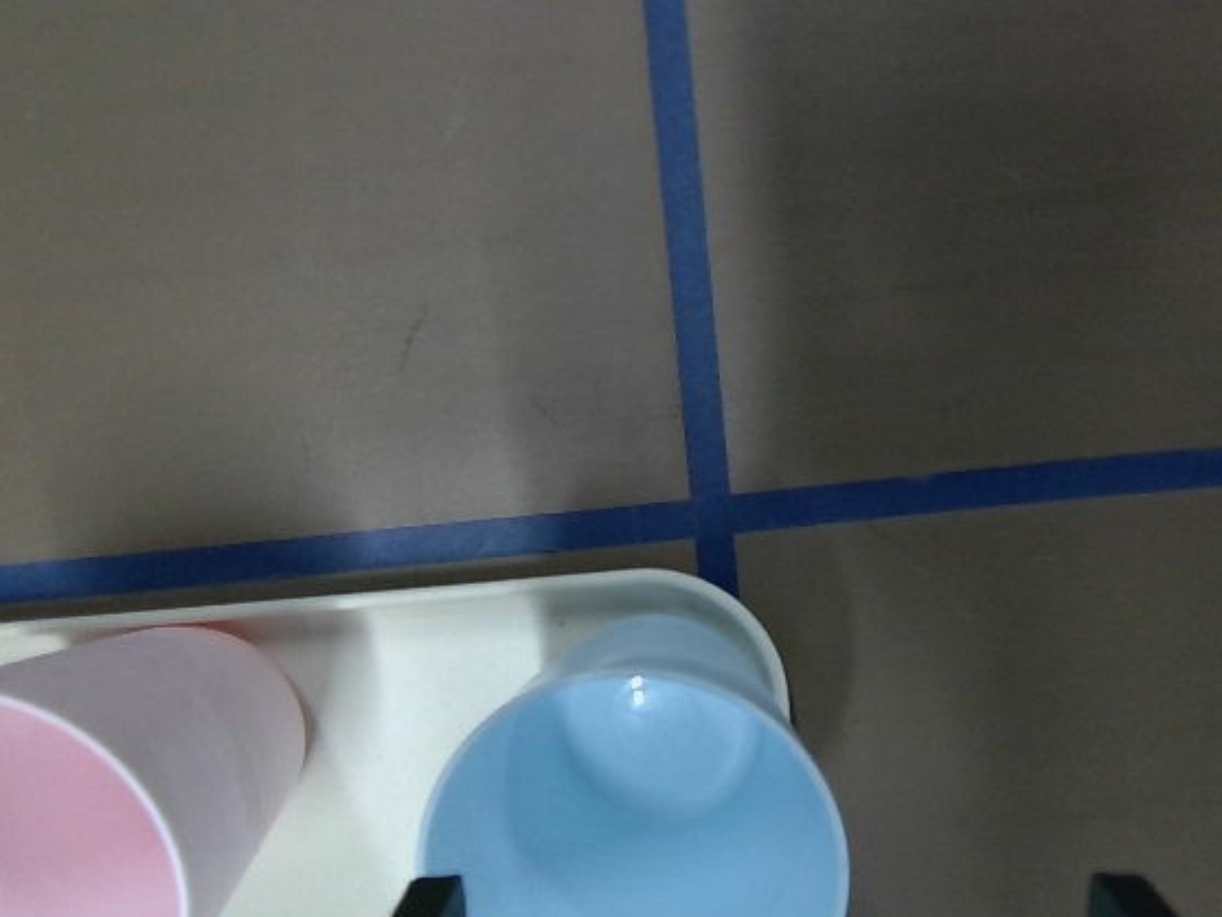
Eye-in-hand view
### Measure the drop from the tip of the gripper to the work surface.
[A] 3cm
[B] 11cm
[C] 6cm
B

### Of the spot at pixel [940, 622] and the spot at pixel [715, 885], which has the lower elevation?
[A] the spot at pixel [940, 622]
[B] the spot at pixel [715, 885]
A

